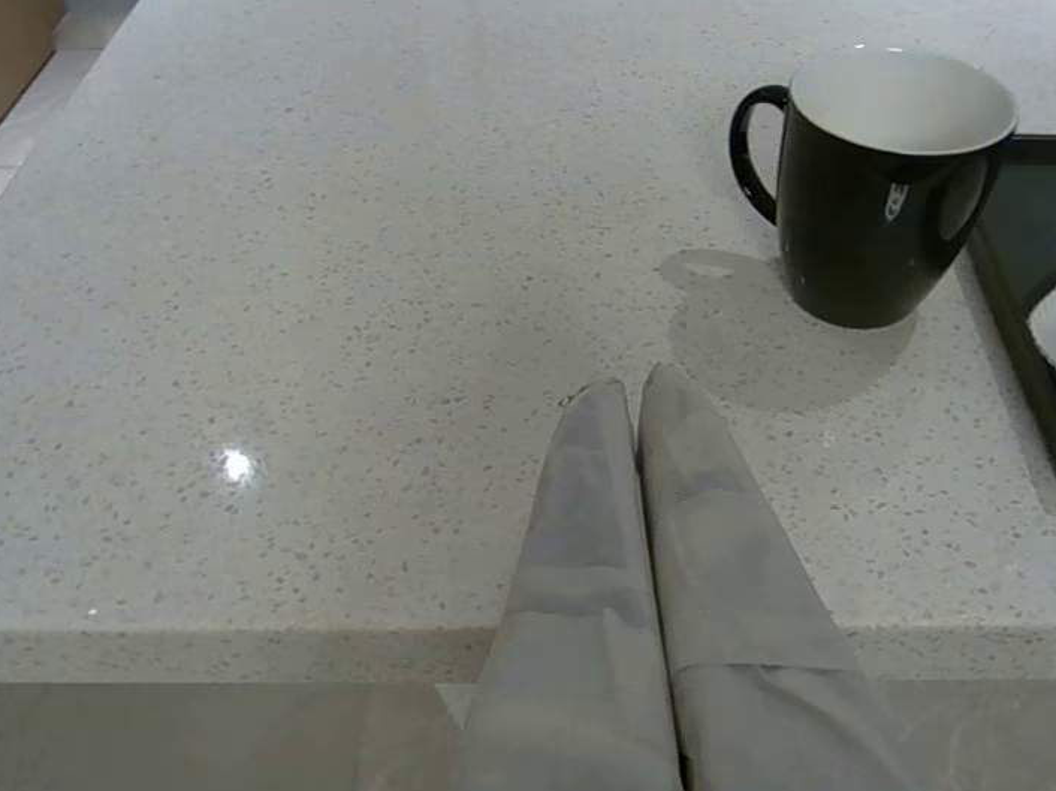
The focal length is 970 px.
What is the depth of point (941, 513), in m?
0.37
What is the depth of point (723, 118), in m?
0.58
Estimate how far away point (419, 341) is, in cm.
45.0
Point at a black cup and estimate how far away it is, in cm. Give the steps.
Pixel: (898, 115)
Edge pixels: (791, 293), (912, 52)
Size in the image = √((912 − 791)² + (293 − 52)²) = 270 px
True size ≈ 11.5 cm
Depth = focal length × true size / size in the image = 970 × 11.5 / 270 = 41.3 cm
